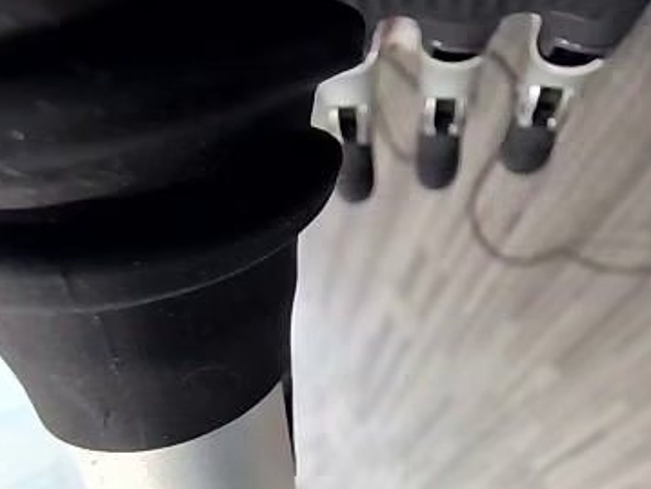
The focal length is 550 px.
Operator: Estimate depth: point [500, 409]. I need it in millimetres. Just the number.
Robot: 1000
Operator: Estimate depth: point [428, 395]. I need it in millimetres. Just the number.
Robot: 1198
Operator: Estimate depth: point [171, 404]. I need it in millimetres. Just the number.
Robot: 66
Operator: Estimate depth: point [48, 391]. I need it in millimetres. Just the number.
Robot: 67
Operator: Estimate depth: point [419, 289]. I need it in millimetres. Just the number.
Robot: 1109
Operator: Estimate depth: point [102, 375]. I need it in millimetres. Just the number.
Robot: 64
